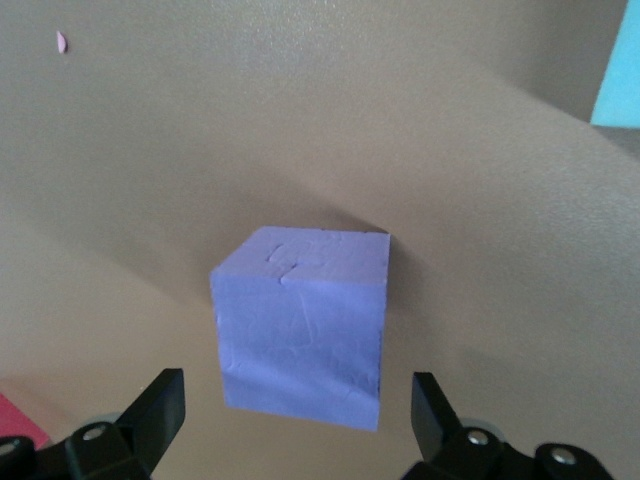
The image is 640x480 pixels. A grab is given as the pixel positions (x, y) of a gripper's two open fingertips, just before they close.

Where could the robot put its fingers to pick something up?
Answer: [[296, 219], [382, 396]]

